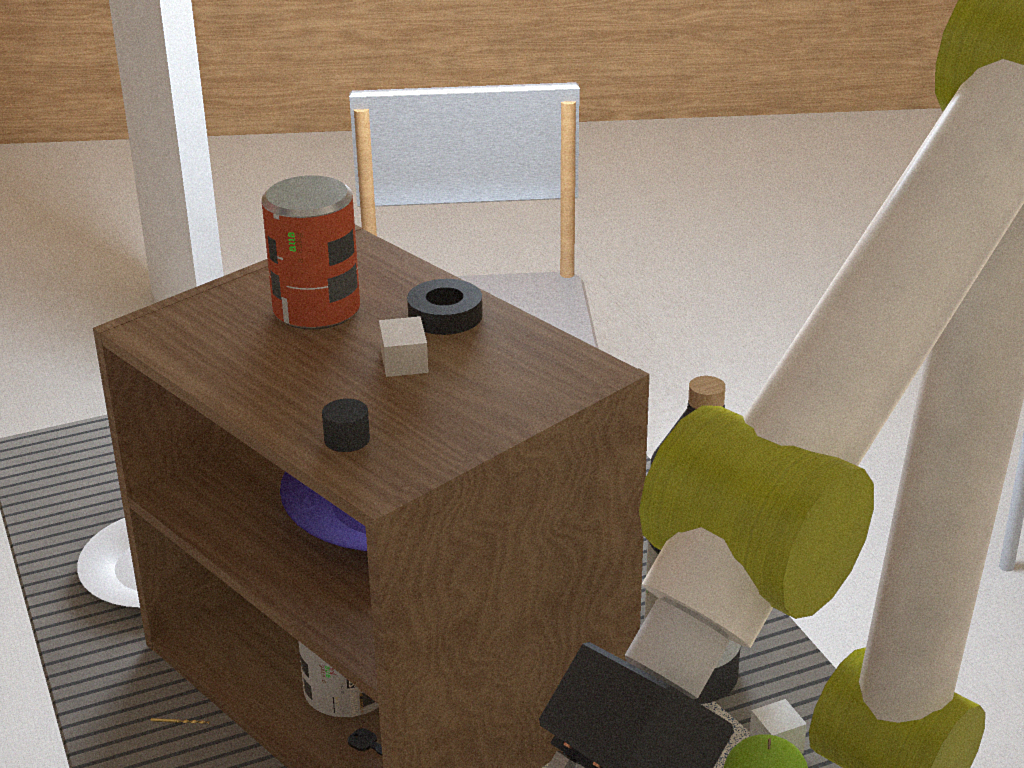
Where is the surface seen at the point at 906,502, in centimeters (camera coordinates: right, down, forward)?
(27.5, 8.3, 114.1)

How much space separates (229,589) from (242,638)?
0.206ft

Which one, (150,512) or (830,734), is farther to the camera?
(150,512)

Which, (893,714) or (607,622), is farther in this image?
(607,622)

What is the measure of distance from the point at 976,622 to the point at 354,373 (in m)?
2.014

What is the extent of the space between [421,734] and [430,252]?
309.0 cm

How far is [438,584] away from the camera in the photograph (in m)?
1.212

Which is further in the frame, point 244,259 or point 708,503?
point 244,259

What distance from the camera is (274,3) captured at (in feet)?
15.635

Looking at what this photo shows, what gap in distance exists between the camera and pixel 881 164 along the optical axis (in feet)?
15.522

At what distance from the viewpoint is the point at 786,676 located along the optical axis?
1505mm

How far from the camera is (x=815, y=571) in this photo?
2.961ft

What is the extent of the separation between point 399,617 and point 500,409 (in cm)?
17.8

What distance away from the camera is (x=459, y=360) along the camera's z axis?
131.8 cm

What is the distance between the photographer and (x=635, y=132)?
16.244 ft

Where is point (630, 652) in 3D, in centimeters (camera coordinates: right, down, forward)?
(6.6, 14.9, 91.1)

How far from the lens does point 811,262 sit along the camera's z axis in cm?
422.0

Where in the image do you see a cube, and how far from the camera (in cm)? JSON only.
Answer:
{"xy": [779, 723], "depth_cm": 140.3}
